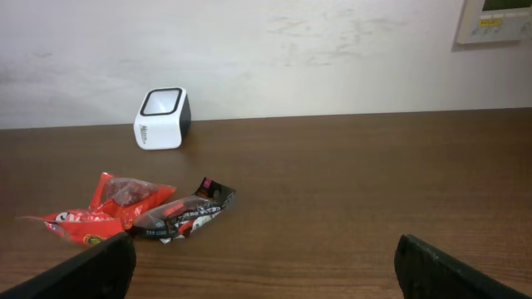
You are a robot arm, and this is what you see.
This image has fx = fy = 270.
**How much farther forward along the gripper's pointing direction is the dark packet than the fingertips?
(A) 36.2 cm
(B) 17.3 cm**
(B)

**lateral delta fingertips to the dark packet
(A) 11.2 cm right
(B) 11.2 cm left**
(B)

